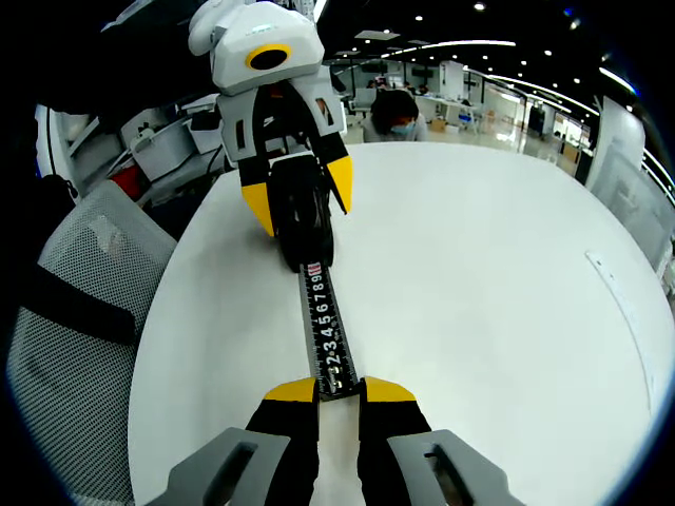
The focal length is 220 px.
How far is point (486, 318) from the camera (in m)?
0.145
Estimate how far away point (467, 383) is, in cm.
11.6
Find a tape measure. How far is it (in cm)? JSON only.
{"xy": [331, 363], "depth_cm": 12.8}
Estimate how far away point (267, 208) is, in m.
0.174
